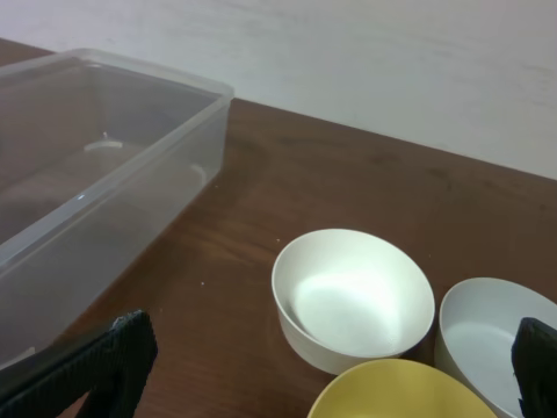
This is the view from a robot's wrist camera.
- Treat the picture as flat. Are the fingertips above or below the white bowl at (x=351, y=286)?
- below
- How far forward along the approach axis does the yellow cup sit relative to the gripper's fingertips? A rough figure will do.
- 9 centimetres
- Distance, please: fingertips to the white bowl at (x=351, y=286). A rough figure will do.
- 23 centimetres
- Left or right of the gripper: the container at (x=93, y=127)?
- left
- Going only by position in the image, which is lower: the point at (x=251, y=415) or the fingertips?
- the point at (x=251, y=415)
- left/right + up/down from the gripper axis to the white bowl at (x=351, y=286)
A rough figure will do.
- right: 2 centimetres / down: 13 centimetres
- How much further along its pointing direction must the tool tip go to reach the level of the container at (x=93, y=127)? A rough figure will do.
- 35 centimetres
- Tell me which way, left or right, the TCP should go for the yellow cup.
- right
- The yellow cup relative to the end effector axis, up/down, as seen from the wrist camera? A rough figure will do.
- down: 13 centimetres
